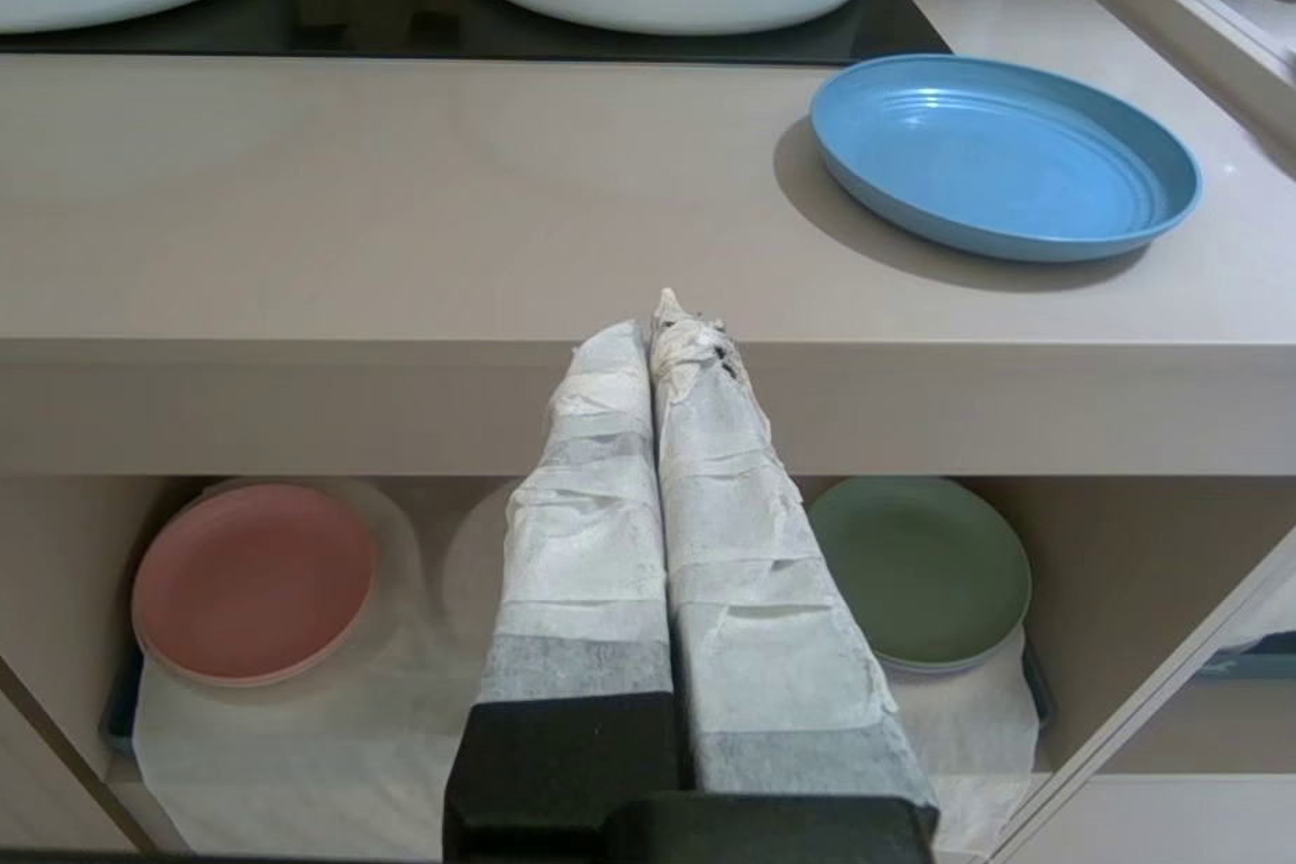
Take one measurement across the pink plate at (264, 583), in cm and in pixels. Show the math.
Physical size ≈ 19.1 cm
Endpoints: (134, 583), (374, 583)
Size in the image = 374 - 134 = 240 px
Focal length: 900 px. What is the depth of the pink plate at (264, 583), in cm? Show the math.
Distance from the camera = focal length * physical size / size in the image = 900 * 19.1 / 240 = 71.6 cm
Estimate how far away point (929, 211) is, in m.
0.414
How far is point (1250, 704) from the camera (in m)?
0.783
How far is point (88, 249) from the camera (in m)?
0.411
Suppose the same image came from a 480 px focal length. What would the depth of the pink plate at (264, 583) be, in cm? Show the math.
Distance from the camera = focal length * physical size / size in the image = 480 * 19.1 / 240 = 38.2 cm
